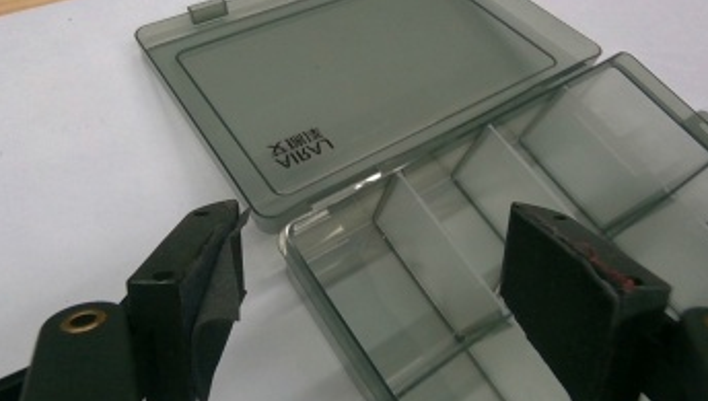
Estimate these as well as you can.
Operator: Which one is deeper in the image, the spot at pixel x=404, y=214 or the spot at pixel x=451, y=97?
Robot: The spot at pixel x=451, y=97.
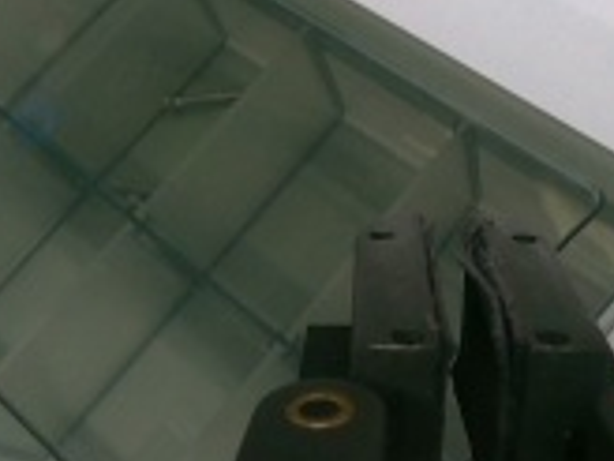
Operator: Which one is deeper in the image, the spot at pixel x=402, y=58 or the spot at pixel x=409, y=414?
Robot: The spot at pixel x=402, y=58.
